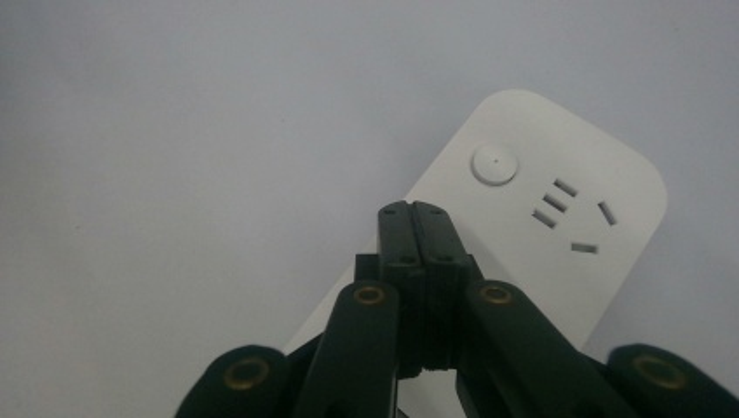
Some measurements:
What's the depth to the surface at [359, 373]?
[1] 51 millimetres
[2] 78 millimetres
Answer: 1
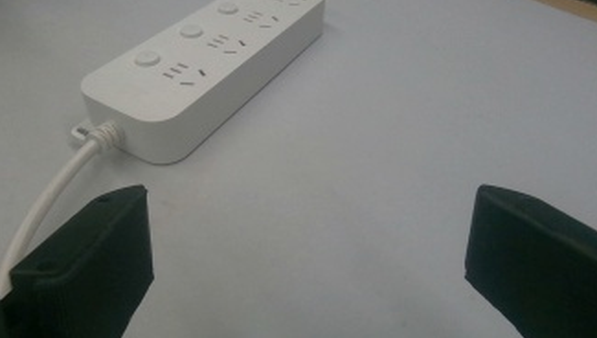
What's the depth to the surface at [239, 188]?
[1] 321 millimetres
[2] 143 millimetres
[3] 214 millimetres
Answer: 3
